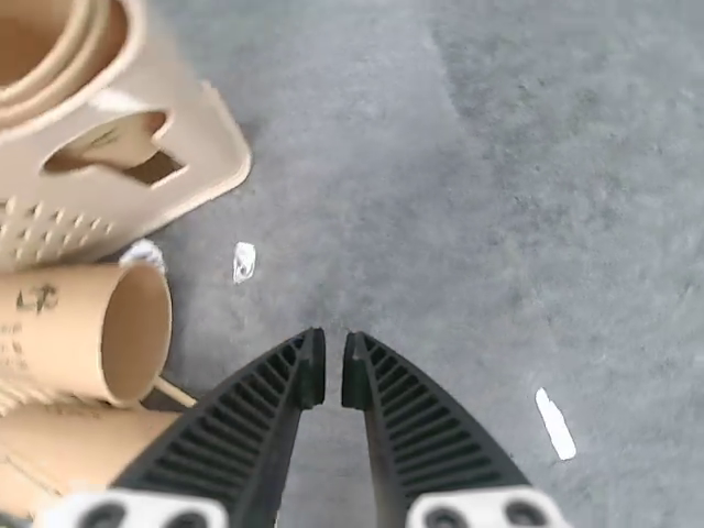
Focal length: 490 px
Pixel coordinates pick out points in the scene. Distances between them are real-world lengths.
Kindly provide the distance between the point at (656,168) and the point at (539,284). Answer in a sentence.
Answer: The distance from the point at (656,168) to the point at (539,284) is 10.2 centimetres.
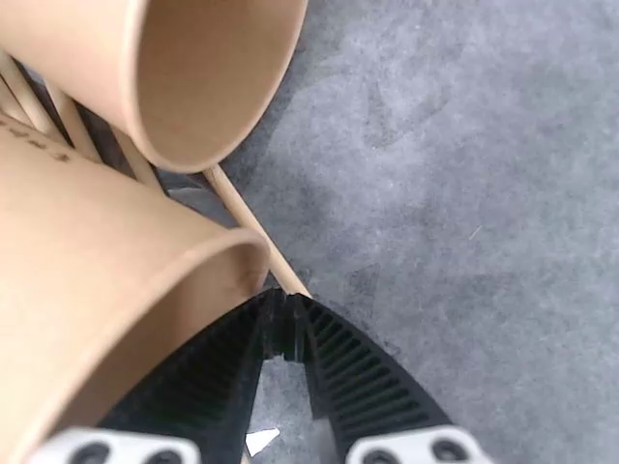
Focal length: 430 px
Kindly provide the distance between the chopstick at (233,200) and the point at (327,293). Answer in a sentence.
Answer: The distance from the chopstick at (233,200) to the point at (327,293) is 4.2 centimetres.
